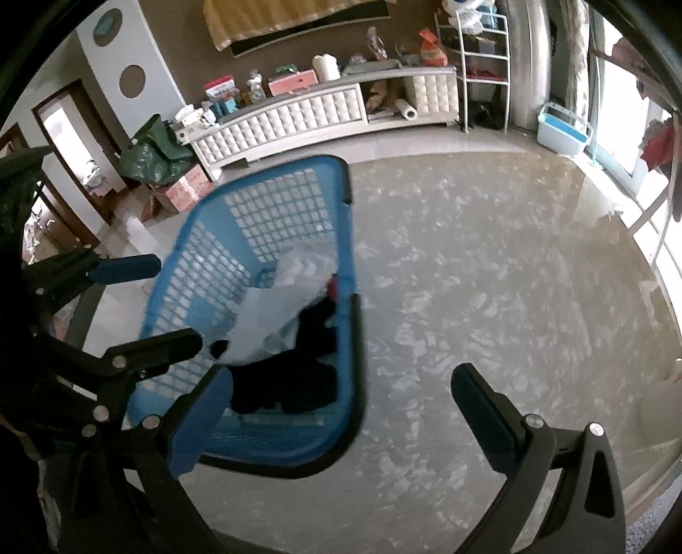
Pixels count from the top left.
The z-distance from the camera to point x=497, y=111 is 114 centimetres.
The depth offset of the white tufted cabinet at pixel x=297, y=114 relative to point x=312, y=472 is 115 centimetres.
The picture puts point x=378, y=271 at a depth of 31 centimetres.
